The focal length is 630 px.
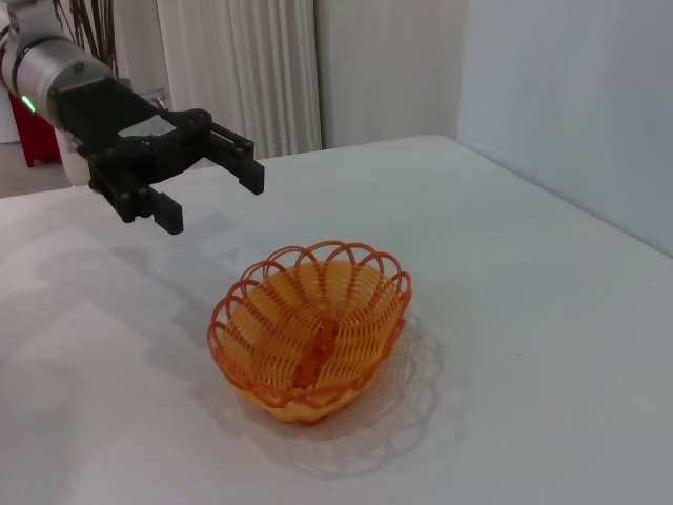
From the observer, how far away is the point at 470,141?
2.723ft

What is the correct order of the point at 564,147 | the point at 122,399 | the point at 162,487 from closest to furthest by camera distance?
the point at 162,487, the point at 122,399, the point at 564,147

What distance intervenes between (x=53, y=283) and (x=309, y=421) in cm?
29.2

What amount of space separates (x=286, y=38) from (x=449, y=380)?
1.372 meters

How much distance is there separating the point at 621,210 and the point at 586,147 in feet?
0.243

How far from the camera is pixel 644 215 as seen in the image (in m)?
0.576

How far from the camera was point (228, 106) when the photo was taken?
1.635 meters

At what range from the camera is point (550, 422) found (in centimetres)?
37.7

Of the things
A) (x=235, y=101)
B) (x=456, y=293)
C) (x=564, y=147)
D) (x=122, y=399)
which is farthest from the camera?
(x=235, y=101)

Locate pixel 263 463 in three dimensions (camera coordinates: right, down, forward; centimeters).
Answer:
(-4.4, 11.7, 35.6)

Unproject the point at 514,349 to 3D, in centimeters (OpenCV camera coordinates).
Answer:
(11.8, 6.6, 44.0)

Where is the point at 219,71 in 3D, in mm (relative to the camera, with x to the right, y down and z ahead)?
(-306, -452, 1586)

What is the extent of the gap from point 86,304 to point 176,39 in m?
1.141

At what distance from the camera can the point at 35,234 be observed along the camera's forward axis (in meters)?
0.643

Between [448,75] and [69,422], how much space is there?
74.3 centimetres

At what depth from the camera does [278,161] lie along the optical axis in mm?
808

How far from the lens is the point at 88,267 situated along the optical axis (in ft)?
1.883

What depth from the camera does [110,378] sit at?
430mm

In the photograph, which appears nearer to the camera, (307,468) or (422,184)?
(307,468)

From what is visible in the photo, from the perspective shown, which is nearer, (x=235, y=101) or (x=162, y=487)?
(x=162, y=487)

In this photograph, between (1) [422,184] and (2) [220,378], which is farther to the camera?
(1) [422,184]

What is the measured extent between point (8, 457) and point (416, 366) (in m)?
0.252

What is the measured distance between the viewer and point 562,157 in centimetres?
66.7
